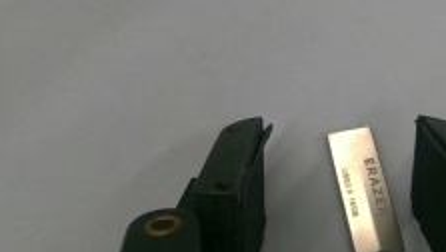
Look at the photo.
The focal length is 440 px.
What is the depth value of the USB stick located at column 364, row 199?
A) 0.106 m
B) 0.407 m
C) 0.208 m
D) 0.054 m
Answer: A) 0.106 m
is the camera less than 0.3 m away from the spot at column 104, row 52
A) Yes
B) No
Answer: A) Yes
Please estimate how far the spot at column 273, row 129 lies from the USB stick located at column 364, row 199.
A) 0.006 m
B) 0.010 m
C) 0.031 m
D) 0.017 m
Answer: C) 0.031 m
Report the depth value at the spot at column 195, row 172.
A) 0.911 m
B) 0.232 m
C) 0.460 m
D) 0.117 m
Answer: D) 0.117 m
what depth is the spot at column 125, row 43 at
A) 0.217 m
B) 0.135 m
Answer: B) 0.135 m
